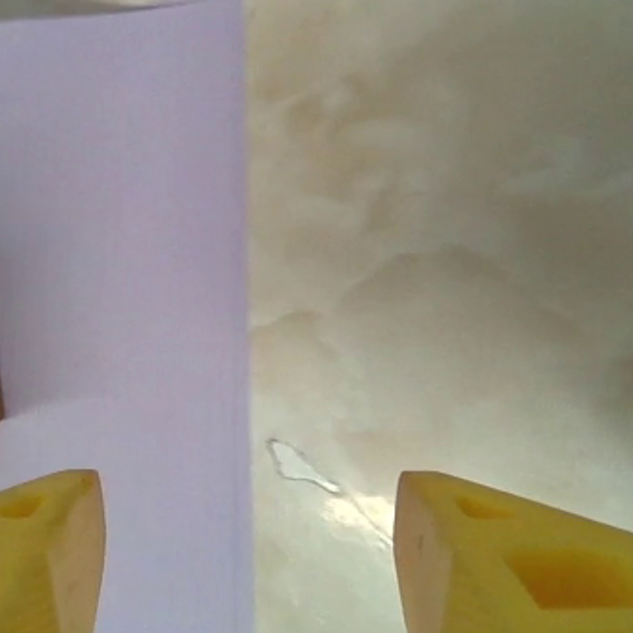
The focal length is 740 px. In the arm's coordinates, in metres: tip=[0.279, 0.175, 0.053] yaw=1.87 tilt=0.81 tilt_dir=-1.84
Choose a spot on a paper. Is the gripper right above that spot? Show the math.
Paper: pixel (94, 129)
Spot straight below the gripper: (415, 426)
Gap right in the picture ≈ -0.084 m
Gap up in the picture ≈ 0.055 m
Picture right, in the arm's axes = (cos(yaw), sin(yaw)) = (cos(1.87), sin(1.87)) = (-0.295, 0.956)
Picture up, in the arm's axes = (-sin(yaw), cos(yaw)) = (-0.956, -0.295)
Move = gap right · picture right + gap up · picture up = -0.084 · (-0.295, 0.956) + 0.055 · (-0.956, -0.295) = (-0.028, -0.097) m
New position = tip + move = (0.279, 0.175) + (-0.028, -0.097) = (0.251, 0.078) m
Length of the move = √((-0.028)² + (-0.097)²) = 0.101 m
Lined up (within 0.02 m)? 0.101 ≥ 0.02, so no
